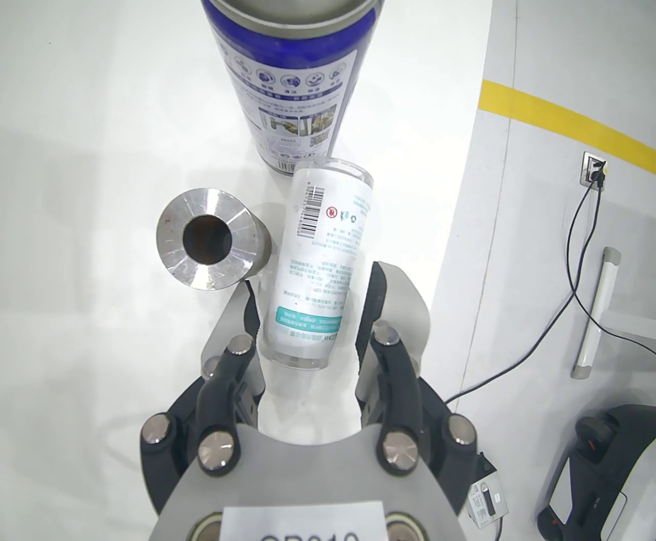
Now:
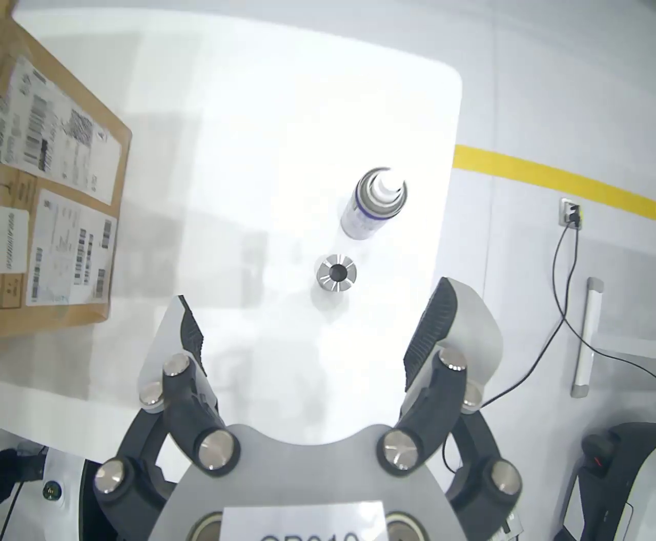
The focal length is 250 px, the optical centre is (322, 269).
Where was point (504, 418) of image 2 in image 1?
[497, 400]
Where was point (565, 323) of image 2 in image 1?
[574, 298]
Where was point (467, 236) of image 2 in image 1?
[473, 194]
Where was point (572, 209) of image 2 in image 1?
[595, 166]
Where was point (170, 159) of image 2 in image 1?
out of view
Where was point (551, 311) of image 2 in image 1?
[561, 284]
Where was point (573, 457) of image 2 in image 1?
[565, 438]
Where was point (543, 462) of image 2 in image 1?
[534, 443]
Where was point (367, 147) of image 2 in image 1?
out of view
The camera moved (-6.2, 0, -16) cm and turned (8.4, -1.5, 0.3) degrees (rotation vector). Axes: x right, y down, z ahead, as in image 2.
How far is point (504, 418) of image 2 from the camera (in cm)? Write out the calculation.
Match in image 1: (497, 400)
Lens distortion: too large to triangulate
Depth ≈ 87.5 cm
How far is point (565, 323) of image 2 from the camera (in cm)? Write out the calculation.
Match in image 1: (574, 298)
Lens distortion: too large to triangulate
Depth ≈ 92.6 cm
